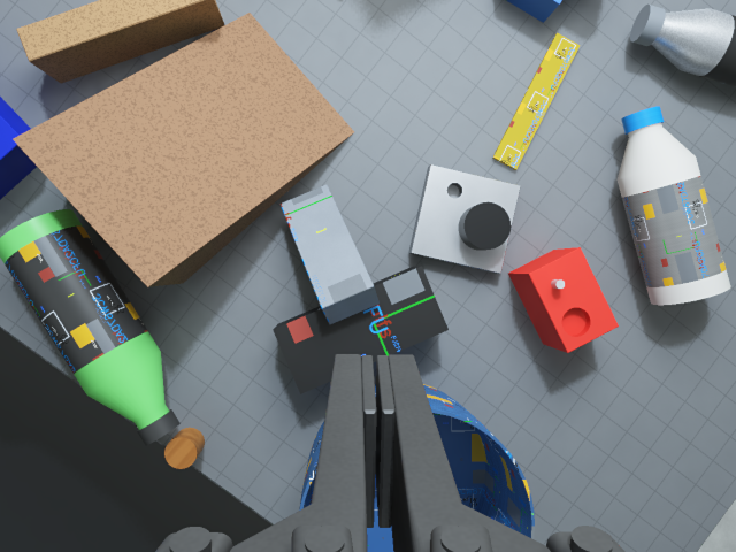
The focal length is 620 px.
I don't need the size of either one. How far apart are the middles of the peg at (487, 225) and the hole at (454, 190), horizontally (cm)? 3.8
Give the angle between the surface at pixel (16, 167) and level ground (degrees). 90
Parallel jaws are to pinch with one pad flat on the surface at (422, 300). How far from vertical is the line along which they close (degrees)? 0
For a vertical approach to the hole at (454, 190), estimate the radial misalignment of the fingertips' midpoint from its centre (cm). 13.2
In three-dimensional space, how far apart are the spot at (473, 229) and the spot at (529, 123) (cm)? 11.4
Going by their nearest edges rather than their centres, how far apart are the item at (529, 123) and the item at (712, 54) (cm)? 4.1
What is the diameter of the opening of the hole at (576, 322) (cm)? 2.3
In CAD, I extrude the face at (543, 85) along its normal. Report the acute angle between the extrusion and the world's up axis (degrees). 0
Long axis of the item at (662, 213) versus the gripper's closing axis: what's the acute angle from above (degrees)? 73
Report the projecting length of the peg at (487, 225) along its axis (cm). 2.3
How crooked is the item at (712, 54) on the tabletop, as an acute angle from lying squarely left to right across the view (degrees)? 15
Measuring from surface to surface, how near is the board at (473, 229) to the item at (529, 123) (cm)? 1.5
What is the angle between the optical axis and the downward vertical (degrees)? 3
